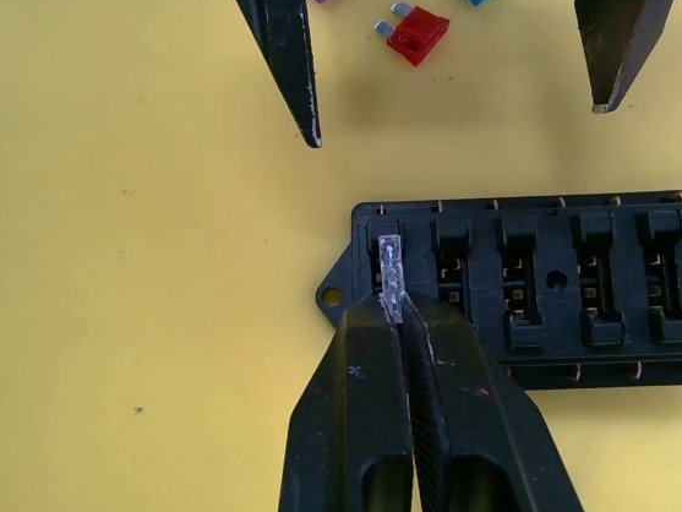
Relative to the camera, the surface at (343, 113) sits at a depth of 13.5 centimetres.
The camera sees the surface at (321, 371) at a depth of 7.1 centimetres.
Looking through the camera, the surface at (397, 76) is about 13.9 centimetres away.
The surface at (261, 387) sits 11.5 centimetres from the camera.
